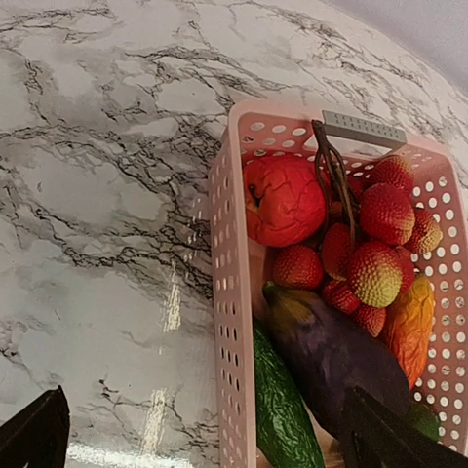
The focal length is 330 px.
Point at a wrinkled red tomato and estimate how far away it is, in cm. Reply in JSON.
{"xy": [284, 200], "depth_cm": 19.5}
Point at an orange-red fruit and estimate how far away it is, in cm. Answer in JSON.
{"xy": [409, 327], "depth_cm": 22.2}
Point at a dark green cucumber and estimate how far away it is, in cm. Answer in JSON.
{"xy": [282, 419], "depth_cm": 18.9}
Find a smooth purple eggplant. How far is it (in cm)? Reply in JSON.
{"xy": [335, 356], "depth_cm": 18.4}
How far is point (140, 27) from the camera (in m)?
0.267
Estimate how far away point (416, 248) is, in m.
0.235
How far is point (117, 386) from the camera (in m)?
0.208
